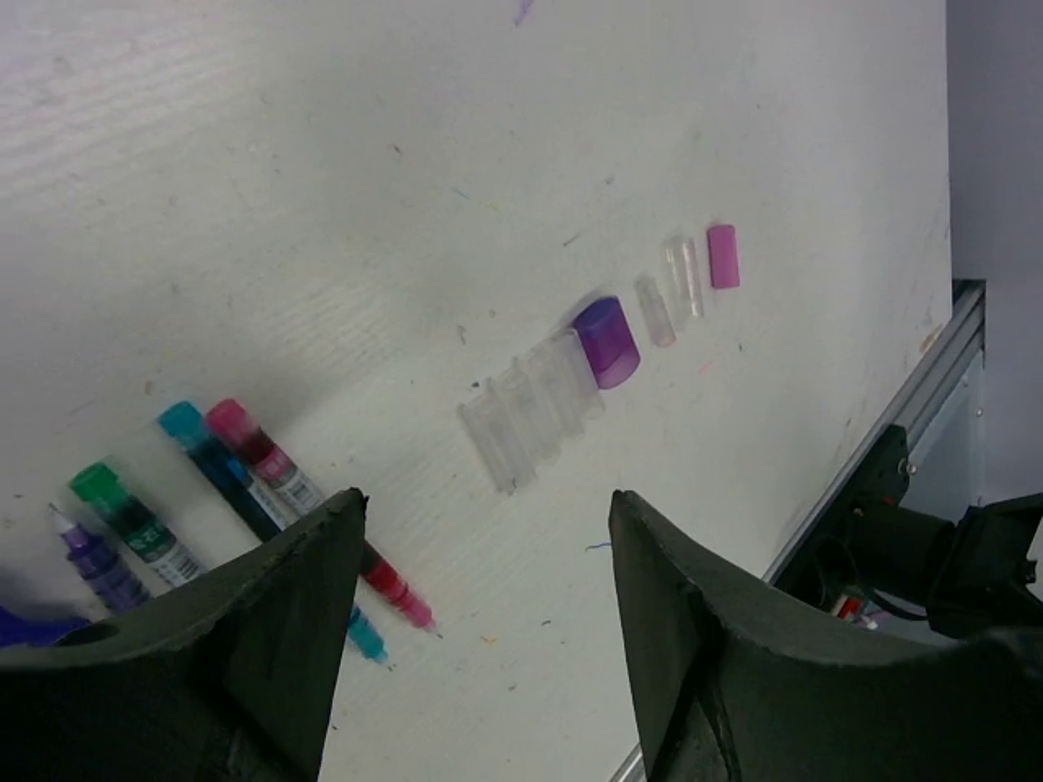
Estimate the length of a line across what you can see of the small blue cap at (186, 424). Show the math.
Real size ≈ 1.2 cm
Opposite edges: (170, 408), (203, 442)
Size in pixels = √((203 - 170)² + (442 - 408)²) = 47 px
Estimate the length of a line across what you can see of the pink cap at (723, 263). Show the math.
Real size ≈ 3.0 cm
Opposite edges: (720, 225), (725, 286)
Size in pixels = √((725 - 720)² + (286 - 225)²) = 61 px
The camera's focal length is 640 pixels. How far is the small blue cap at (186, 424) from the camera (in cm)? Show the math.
Depth = focal length · real size / size in pixels = 640 · 1.2 / 47 = 16.3 cm
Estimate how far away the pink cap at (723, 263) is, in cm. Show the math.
Depth = focal length · real size / size in pixels = 640 · 3.0 / 61 = 31.5 cm
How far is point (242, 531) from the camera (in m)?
0.189
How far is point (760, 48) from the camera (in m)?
0.315
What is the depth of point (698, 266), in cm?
31.2
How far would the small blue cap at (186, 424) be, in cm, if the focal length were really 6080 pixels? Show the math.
Depth = focal length · real size / size in pixels = 6080 · 1.2 / 47 = 155.2 cm
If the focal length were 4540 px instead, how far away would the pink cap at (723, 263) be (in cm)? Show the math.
Depth = focal length · real size / size in pixels = 4540 · 3.0 / 61 = 223.3 cm
